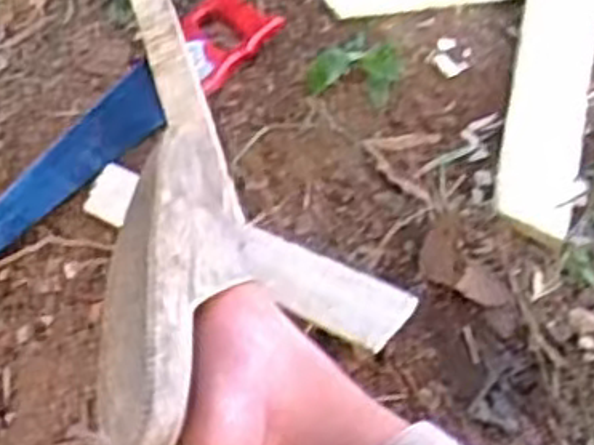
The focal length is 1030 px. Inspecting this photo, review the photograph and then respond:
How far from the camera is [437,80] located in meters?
1.077

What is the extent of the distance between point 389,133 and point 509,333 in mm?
240

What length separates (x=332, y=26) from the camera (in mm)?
1085

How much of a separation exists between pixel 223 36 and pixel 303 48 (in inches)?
3.56

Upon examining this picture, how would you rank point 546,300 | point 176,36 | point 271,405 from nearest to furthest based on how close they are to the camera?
point 271,405 < point 546,300 < point 176,36

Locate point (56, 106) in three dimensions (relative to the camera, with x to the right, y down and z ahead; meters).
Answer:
(-0.251, -0.121, 1.064)

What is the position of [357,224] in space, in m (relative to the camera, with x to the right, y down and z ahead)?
(0.053, 0.002, 0.914)

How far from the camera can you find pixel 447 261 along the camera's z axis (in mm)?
902

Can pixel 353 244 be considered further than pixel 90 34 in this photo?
No

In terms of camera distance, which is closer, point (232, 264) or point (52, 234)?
point (232, 264)

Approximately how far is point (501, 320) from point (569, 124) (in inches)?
9.99

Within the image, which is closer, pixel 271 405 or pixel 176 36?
pixel 271 405

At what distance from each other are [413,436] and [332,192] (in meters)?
0.297

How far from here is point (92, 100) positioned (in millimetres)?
1048

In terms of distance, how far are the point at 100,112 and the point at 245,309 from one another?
14.13 inches

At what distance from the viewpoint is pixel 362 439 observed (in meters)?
0.695

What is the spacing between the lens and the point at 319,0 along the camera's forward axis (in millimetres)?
1114

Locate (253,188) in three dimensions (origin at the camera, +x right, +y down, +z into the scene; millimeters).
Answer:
(-40, -31, 933)

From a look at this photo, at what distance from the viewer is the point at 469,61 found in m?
1.109

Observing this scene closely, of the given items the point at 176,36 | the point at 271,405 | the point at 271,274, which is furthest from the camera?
the point at 176,36

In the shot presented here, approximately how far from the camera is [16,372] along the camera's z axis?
88.3 centimetres

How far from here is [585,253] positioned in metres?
0.920

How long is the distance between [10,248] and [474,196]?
444 millimetres
